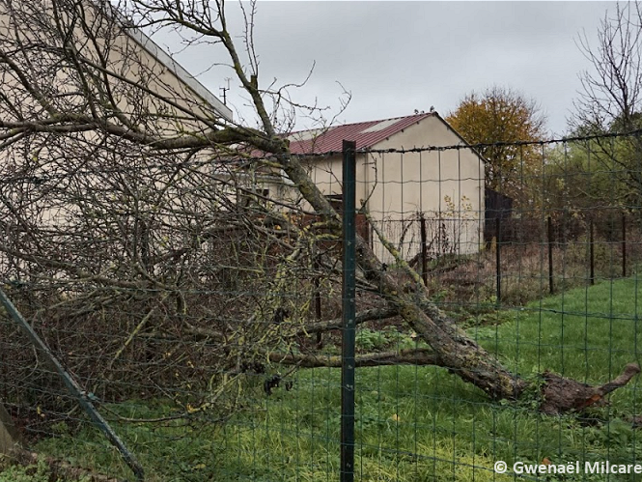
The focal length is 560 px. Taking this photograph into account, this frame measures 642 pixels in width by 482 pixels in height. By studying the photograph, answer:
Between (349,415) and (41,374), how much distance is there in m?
2.59

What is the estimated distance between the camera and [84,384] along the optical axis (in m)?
3.96

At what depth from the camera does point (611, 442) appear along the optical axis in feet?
12.5

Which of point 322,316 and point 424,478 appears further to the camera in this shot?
point 322,316

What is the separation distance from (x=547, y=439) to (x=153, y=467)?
2.60m

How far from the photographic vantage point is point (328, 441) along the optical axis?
369 centimetres

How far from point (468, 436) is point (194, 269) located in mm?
2198

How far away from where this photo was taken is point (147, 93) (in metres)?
4.63

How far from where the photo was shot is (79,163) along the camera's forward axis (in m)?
4.40

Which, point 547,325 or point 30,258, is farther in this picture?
point 547,325

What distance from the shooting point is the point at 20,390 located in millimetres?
4267

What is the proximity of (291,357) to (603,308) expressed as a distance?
6740 millimetres

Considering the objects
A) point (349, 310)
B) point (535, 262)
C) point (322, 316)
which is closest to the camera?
point (349, 310)

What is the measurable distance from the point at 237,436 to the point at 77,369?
1261mm

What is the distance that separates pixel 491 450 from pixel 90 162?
3818 mm

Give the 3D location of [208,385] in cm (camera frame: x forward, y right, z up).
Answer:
(395, -80, -103)

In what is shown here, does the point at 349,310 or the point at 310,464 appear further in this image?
the point at 310,464

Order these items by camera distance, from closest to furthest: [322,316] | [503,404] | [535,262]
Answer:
[503,404] < [322,316] < [535,262]

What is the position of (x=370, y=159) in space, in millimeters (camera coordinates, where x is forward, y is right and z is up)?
(13208, 1153, 1905)

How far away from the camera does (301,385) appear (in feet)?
16.7

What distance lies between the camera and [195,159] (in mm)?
4591

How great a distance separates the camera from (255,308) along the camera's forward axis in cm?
378

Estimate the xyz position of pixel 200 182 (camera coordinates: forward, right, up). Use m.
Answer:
(3.94, -0.85, 0.42)
